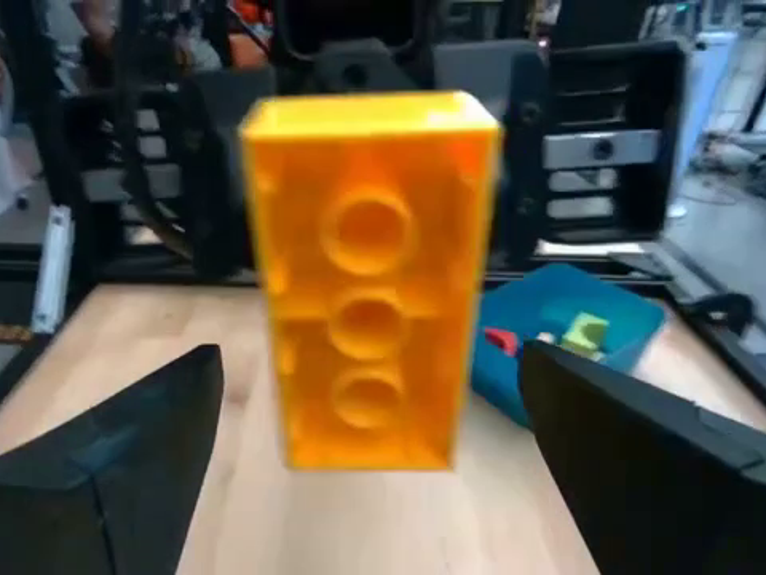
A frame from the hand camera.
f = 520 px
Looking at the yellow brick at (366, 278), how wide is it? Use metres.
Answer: Roughly 0.032m
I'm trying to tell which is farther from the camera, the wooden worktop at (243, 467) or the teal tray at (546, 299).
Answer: The teal tray
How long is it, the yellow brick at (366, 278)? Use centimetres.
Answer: Roughly 6.3cm
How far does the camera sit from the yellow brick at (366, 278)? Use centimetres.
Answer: Roughly 7.3cm
